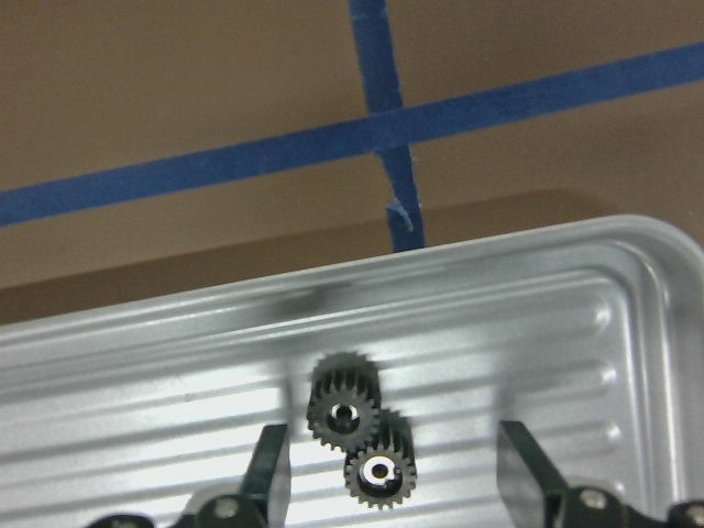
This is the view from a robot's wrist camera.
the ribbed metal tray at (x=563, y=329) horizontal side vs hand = right
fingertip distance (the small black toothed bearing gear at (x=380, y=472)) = 1.0cm
